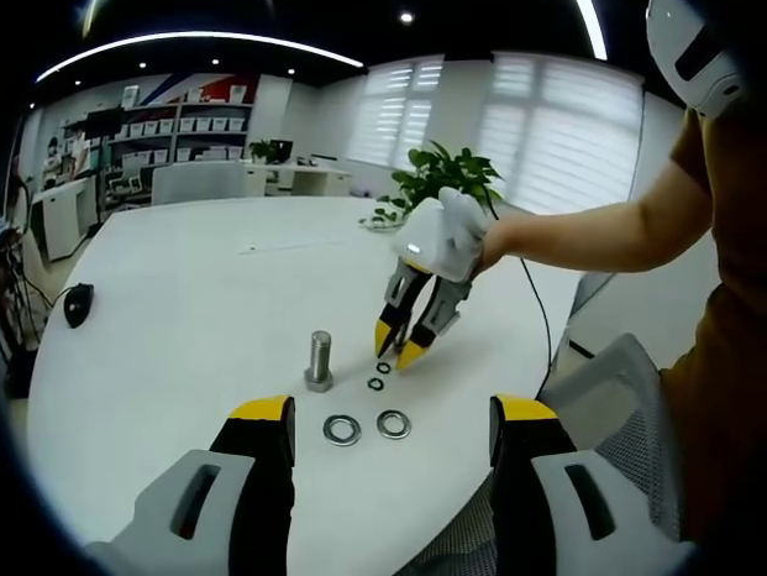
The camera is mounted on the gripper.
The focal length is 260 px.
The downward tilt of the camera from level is 27°.
